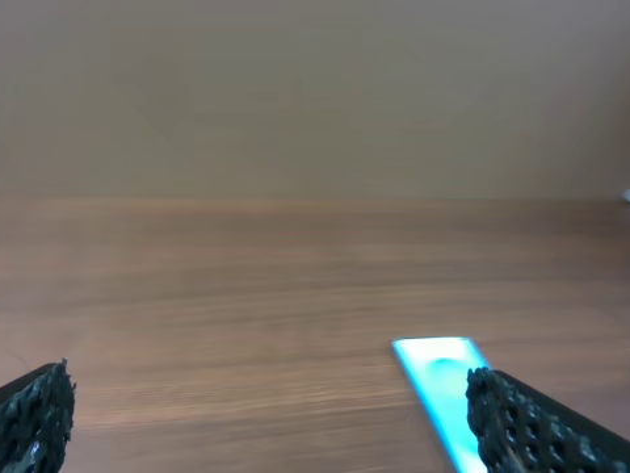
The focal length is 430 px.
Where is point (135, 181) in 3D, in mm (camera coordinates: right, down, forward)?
(-250, -76, 573)

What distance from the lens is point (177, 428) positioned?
0.278 metres

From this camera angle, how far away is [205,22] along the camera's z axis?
1.643ft

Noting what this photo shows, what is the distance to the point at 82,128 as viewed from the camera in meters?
0.521

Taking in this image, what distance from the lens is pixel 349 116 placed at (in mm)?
609

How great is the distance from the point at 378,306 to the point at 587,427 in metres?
0.365

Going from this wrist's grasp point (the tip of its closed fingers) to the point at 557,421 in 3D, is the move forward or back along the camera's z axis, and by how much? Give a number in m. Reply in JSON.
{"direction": "back", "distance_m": 0.021}

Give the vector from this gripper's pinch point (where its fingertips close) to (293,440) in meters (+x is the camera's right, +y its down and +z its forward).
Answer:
(-0.006, 0.103, 0.190)

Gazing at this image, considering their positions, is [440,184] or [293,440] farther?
[440,184]

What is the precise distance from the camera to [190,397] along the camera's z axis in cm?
30.2

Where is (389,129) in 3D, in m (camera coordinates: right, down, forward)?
(0.107, -0.157, 0.634)

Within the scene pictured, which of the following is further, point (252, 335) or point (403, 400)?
point (252, 335)

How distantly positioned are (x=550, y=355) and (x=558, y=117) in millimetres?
453

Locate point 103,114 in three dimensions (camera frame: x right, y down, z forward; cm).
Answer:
(-27.0, -15.5, 52.0)

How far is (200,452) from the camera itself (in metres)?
0.266

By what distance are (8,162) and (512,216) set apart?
0.729 metres

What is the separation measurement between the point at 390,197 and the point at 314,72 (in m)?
0.234

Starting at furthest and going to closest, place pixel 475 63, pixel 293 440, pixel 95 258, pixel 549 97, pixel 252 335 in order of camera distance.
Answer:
pixel 549 97 → pixel 475 63 → pixel 95 258 → pixel 252 335 → pixel 293 440

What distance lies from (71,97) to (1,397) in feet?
1.758

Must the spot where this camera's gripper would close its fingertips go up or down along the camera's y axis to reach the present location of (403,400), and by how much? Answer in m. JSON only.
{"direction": "down", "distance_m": 0.091}

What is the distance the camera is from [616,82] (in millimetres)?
696

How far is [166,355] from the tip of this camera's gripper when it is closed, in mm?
271

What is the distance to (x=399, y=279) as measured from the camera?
48.4cm

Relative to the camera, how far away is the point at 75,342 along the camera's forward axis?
330mm

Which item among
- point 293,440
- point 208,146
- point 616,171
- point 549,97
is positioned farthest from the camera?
point 616,171

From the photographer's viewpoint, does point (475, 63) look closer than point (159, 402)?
No

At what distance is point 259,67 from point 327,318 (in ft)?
1.102
